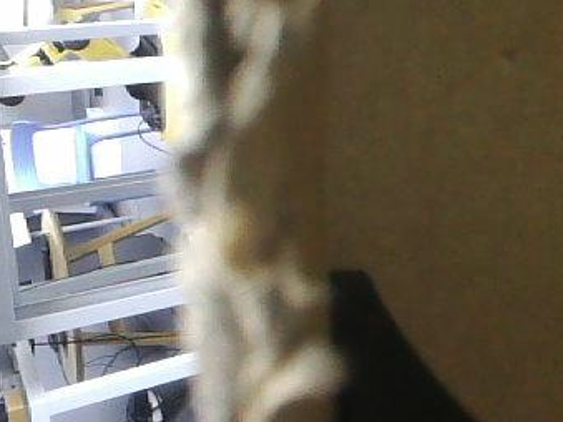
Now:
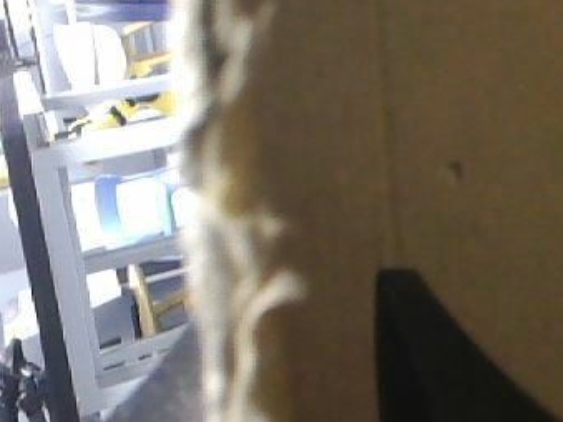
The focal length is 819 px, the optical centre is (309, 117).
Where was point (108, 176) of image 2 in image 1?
[26, 123]
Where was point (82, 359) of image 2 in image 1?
[2, 293]
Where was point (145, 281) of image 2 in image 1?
[60, 229]
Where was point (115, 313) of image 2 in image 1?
[27, 257]
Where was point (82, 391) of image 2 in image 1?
[0, 323]
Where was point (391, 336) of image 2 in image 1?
on the gripper
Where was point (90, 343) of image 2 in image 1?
[10, 278]
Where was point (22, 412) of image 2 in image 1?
out of view
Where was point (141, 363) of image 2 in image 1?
[54, 299]
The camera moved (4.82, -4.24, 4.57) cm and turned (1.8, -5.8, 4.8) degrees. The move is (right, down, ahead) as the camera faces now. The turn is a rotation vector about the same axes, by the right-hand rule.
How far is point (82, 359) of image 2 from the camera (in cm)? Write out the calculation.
In image 1: (2, 293)
Lens distortion: small
Without the rotation = (2, 293) rotated by (-1.8, 5.8, -4.8) degrees = (108, 335)
Shift in x = 108 - 82 = 26 px
Pixels from centre = 108 - 309 = -201 px
Depth = (focal length * move right - pixels from centre * move ahead) / shift = (819 * 4.82 - (-201) * 4.57) / 26 = (3947.58 - (-918.57)) / 26 = 4866.15 / 26 = 187.2 cm
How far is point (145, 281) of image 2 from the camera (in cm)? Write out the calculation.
In image 1: (60, 229)
Lens distortion: small
Without the rotation = (60, 229) rotated by (-1.8, 5.8, -4.8) degrees = (158, 269)
Shift in x = 158 - 145 = 13 px
Pixels from centre = 158 - 309 = -151 px
Depth = (focal length * move right - pixels from centre * move ahead) / shift = (819 * 4.82 - (-151) * 4.57) / 13 = (3947.58 - (-690.07)) / 13 = 4637.65 / 13 = 356.7 cm
